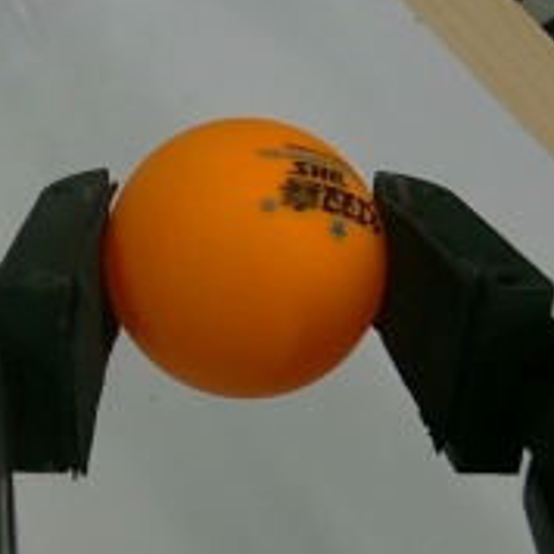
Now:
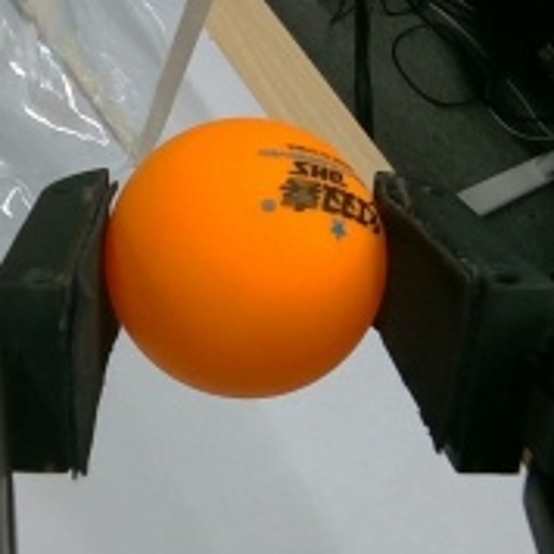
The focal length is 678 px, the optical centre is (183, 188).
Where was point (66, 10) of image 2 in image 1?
out of view
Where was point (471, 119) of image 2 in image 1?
out of view
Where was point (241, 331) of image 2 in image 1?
moved
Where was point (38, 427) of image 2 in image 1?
on the gripper
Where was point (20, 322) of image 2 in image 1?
on the gripper
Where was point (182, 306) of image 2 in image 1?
moved
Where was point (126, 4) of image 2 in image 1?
out of view
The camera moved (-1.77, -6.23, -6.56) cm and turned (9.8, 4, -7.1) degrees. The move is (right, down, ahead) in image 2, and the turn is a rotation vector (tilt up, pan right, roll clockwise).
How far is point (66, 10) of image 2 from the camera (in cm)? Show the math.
Same point in image 1: out of view, so can't triangulate
Depth by eye ≈ 45.2 cm
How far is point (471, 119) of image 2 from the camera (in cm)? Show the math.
Same point in image 1: out of view, so can't triangulate
Depth by eye ≈ 162.1 cm
